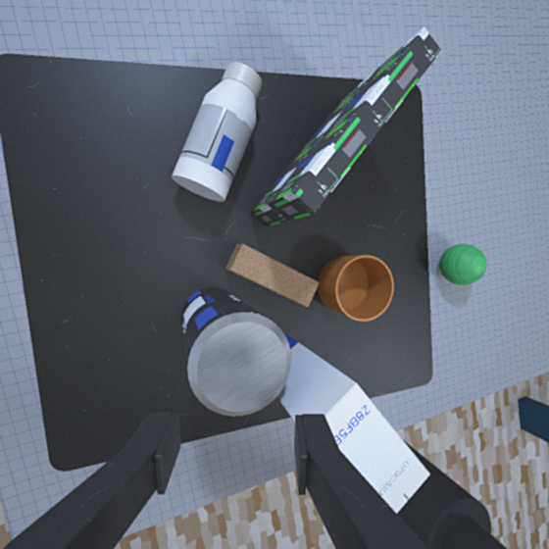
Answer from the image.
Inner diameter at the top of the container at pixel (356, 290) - 54 mm
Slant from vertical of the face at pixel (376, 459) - 90°
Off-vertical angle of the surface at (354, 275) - 90°
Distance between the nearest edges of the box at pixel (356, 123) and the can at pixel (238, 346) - 67 mm
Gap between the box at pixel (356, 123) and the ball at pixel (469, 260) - 158 mm
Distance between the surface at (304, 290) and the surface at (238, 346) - 135 mm
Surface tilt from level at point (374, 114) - 0°
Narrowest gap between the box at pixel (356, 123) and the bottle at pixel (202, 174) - 26 mm
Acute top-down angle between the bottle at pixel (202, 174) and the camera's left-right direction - 68°
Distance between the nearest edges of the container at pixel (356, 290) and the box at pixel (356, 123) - 67 mm
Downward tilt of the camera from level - 72°
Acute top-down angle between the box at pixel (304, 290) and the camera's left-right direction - 26°
